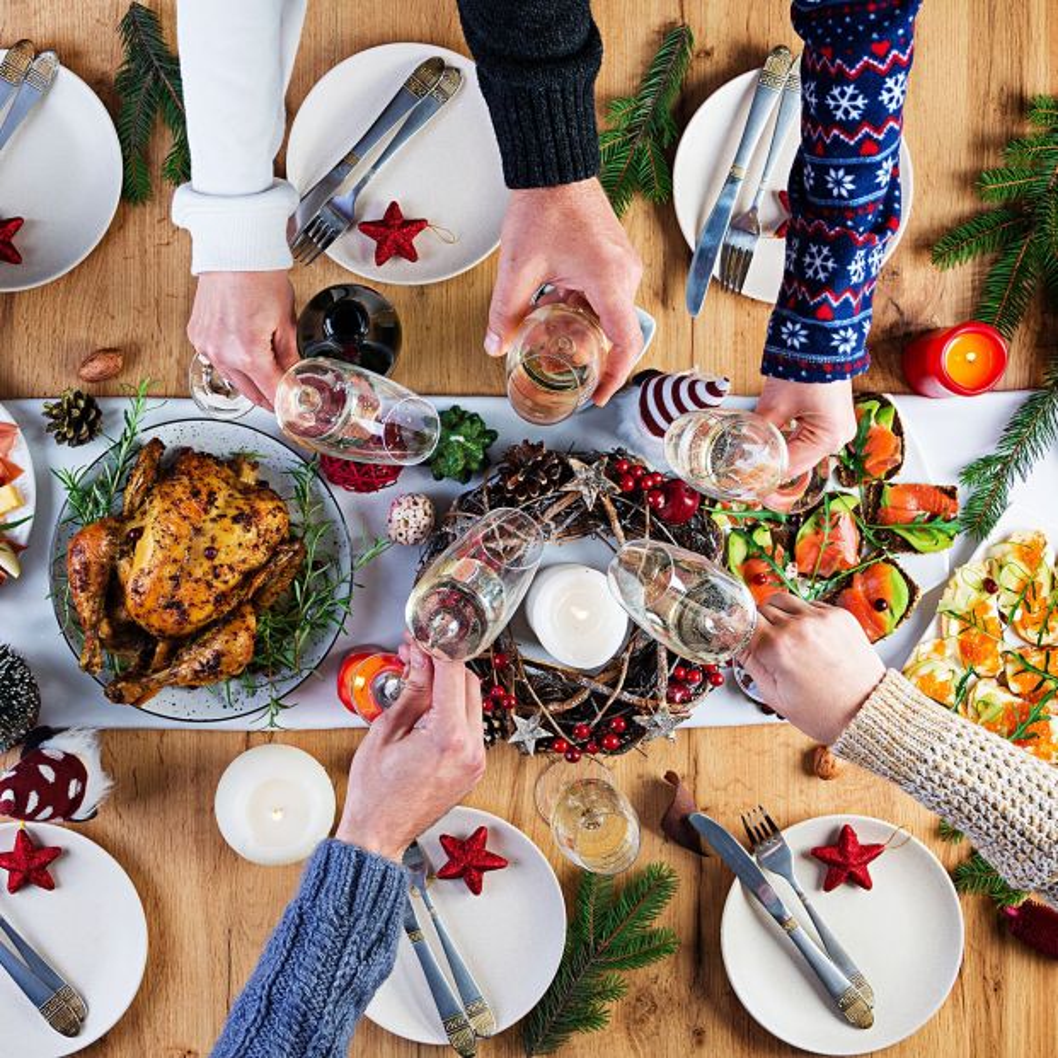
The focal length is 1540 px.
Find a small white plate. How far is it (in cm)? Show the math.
Pixel: (414, 172)
Endpoints: (338, 65), (474, 264)
Apparent size = sqrt((474 - 338)^2 + (264 - 65)^2) = 241 px
Actual size: about 19.5 cm
Depth = focal length * actual size / apparent size = 1540 * 19.5 / 241 = 124.6 cm
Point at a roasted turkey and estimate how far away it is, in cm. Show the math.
Pixel: (179, 573)
Endpoints: (108, 695), (247, 460)
Apparent size = sqrt((247 - 108)^2 + (695 - 460)^2) = 273 px
Actual size: about 20.6 cm
Depth = focal length * actual size / apparent size = 1540 * 20.6 / 273 = 116.2 cm
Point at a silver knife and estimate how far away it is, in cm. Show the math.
Pixel: (735, 176)
Endpoints: (687, 309), (782, 46)
Apparent size = sqrt((782 - 687)^2 + (309 - 46)^2) = 280 px
Actual size: about 22.7 cm
Depth = focal length * actual size / apparent size = 1540 * 22.7 / 280 = 124.8 cm
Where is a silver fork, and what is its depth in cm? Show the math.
Pixel: (750, 217)
Endpoints: (726, 288), (796, 72)
Apparent size = sqrt((796 - 726)^2 + (288 - 72)^2) = 227 px
Actual size: about 18.6 cm
Depth = focal length * actual size / apparent size = 1540 * 18.6 / 227 = 126.2 cm
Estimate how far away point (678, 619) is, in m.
1.110
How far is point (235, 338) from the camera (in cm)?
109.7
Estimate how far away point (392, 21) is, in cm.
126.2
